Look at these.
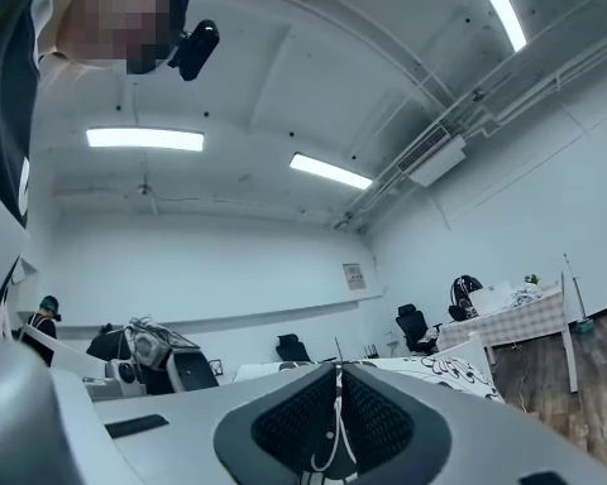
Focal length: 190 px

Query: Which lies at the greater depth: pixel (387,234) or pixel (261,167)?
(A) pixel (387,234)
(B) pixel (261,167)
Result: (A)
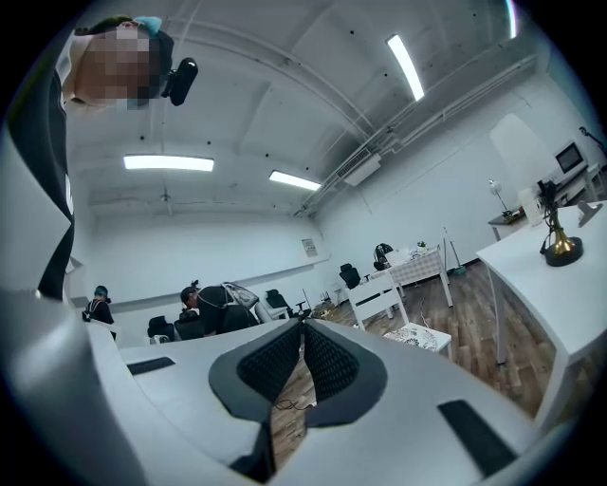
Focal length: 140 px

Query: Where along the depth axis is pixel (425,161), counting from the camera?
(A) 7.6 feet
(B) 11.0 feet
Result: (A)
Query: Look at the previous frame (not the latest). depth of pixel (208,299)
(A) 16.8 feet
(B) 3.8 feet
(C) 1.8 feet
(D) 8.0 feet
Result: (D)
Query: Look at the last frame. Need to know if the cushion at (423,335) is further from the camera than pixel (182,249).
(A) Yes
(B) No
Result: (B)
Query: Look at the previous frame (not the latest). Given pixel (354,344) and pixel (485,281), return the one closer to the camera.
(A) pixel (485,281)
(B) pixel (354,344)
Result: (A)
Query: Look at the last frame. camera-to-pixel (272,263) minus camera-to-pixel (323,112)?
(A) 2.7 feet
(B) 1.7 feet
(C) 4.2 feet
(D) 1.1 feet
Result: (C)
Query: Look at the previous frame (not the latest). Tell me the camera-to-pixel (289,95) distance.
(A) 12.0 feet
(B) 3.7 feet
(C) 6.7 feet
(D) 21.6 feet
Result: (C)
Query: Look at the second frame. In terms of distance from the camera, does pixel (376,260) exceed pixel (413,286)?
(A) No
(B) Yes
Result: (A)
